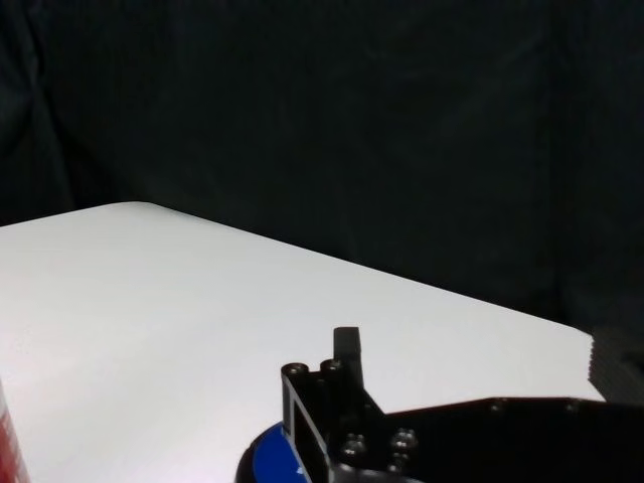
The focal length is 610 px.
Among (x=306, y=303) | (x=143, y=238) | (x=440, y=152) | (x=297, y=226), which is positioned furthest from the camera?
(x=143, y=238)

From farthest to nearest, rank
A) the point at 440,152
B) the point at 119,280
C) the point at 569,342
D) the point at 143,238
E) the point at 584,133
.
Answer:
the point at 143,238
the point at 119,280
the point at 440,152
the point at 569,342
the point at 584,133

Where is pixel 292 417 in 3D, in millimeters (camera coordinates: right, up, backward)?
(-9, -39, -144)

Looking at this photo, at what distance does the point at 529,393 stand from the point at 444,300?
139 mm

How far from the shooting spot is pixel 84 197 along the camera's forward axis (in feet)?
2.788

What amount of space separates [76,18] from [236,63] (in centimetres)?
27.1

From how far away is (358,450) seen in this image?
0.106m

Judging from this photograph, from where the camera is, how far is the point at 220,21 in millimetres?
555

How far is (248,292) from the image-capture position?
0.520 metres

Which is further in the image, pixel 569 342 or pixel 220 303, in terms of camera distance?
pixel 220 303

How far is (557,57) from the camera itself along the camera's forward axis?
1.226 feet

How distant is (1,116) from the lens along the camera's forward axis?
80.4cm

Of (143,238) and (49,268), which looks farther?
(143,238)

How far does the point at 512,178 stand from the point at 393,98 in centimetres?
10.7

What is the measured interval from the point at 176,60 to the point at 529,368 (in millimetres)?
459

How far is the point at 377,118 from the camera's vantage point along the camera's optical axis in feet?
1.559

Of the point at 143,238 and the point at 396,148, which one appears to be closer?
the point at 396,148

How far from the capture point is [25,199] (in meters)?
0.841

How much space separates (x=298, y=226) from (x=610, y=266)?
1.008 ft

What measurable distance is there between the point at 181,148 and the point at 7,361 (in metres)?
0.328

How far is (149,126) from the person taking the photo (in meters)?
0.706

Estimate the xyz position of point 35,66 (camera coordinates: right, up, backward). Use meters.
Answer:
(-0.378, 0.234, -0.785)

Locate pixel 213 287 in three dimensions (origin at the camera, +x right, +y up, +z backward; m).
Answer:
(-0.103, -0.033, -0.535)
